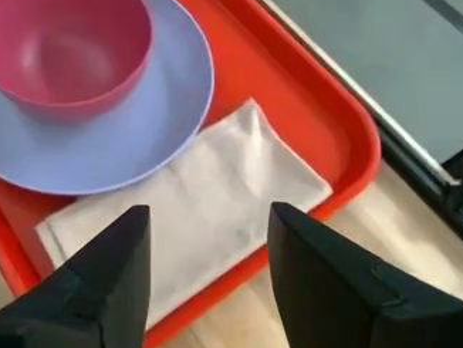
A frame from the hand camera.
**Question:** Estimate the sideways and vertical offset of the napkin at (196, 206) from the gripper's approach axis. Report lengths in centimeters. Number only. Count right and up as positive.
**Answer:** [2, -14]

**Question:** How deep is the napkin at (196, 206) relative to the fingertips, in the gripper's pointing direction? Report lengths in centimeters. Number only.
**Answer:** 27

